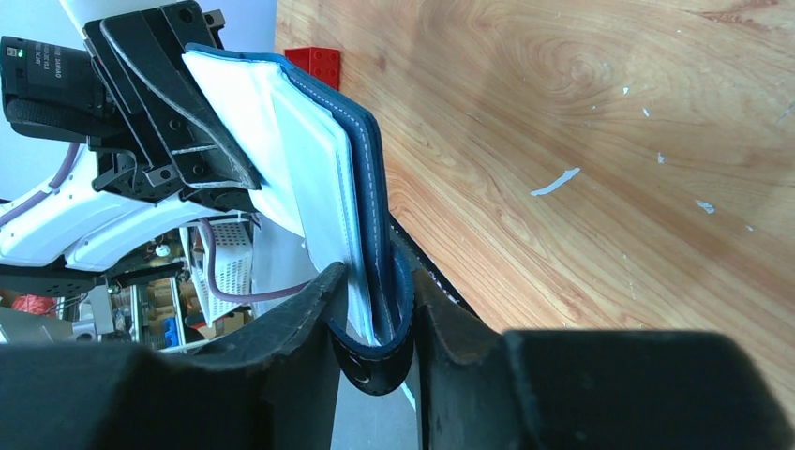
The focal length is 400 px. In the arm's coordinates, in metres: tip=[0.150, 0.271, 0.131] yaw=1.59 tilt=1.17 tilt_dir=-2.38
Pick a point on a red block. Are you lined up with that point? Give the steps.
Red block: pixel (316, 60)
Where the gripper would land if it went straight down: (575, 240)
Offset right in the picture ≈ -0.289 m
Offset up in the picture ≈ 0.152 m
Picture right, in the arm's axes = (cos(yaw), sin(yaw)) = (cos(1.59), sin(1.59)) = (-0.019, 1.000)
Picture up, in the arm's axes = (-sin(yaw), cos(yaw)) = (-1.000, -0.019)
Move = offset right × picture right + offset up × picture up = -0.289 × (-0.019, 1.000) + 0.152 × (-1.000, -0.019) = (-0.147, -0.292) m
Target = tip + move = (0.150, 0.271) + (-0.147, -0.292) = (0.003, -0.021) m
Length of the move = √((-0.147)² + (-0.292)²) = 0.327 m
Lined up (within 0.02 m)? 0.327 ≥ 0.02, so no
